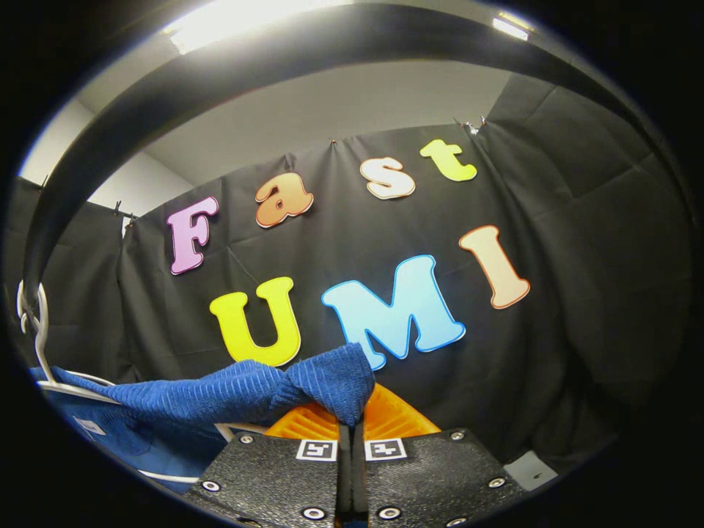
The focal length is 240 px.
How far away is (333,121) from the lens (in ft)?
6.41

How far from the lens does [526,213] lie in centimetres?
69.2

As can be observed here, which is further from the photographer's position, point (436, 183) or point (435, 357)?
point (436, 183)

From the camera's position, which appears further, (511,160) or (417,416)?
(511,160)

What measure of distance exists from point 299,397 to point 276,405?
16mm

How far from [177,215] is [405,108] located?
7.744 feet

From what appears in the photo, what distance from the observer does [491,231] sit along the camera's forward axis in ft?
2.30

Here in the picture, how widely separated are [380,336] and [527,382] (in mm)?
575

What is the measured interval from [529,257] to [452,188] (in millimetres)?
402

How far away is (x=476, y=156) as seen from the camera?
832 mm

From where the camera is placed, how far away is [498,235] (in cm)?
70.1

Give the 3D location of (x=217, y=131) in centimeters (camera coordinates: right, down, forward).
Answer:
(-125.7, -142.2, 159.0)

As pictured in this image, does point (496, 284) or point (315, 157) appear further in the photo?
point (315, 157)

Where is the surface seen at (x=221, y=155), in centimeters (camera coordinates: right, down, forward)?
(-134.6, -128.5, 191.8)

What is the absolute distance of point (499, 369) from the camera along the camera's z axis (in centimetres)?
55.0

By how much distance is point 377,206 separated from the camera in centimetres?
76.1

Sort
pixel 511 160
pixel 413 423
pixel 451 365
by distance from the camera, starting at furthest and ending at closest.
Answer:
pixel 511 160
pixel 451 365
pixel 413 423

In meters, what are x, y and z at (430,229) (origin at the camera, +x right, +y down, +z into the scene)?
(0.251, -0.125, 0.719)

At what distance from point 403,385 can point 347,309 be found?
0.30 m

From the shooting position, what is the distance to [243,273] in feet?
2.37

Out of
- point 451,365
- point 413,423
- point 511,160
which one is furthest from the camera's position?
point 511,160

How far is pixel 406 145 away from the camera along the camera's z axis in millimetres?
860

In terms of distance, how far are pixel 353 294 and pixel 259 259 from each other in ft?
1.10
